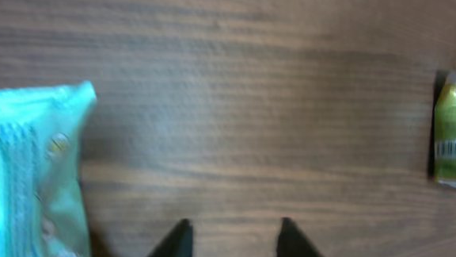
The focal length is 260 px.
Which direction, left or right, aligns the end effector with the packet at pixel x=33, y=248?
Left.
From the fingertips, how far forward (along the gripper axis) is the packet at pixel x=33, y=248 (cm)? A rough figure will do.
About 1 centimeter.
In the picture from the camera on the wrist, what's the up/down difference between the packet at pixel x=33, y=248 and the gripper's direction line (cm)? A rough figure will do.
Down: 2 centimeters.
